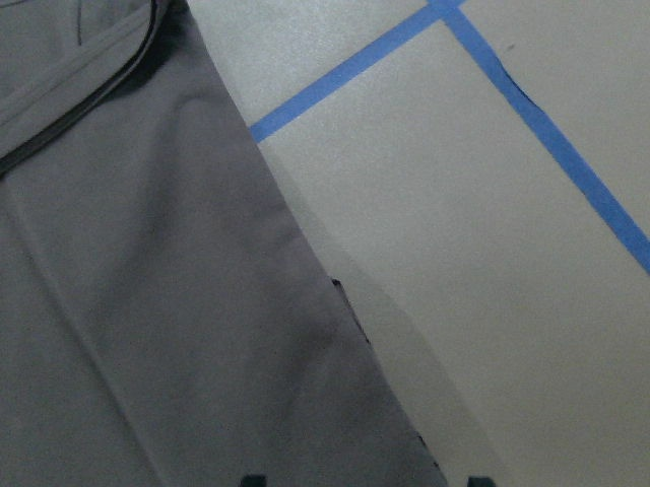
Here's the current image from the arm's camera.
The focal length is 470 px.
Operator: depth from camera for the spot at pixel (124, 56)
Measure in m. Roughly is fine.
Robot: 0.24 m
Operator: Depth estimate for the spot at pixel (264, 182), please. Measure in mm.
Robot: 229 mm
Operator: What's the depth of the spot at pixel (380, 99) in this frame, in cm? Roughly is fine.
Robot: 23 cm
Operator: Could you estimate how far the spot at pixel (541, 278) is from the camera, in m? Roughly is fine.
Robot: 0.20 m
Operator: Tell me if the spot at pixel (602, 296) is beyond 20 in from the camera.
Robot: no
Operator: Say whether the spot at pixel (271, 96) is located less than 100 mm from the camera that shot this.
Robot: no
